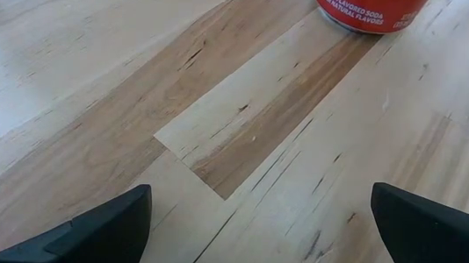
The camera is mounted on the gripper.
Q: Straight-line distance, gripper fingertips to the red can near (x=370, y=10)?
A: 4.9 inches.
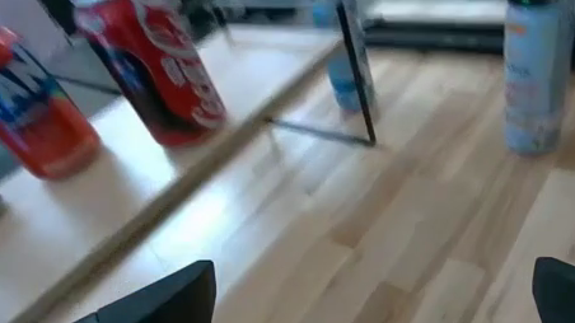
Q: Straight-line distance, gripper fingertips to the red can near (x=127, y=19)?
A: 10.4 inches.
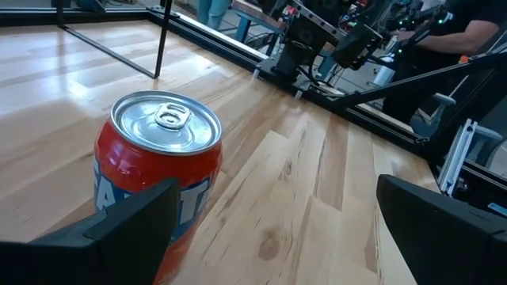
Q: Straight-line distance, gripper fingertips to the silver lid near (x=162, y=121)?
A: 2.6 inches.
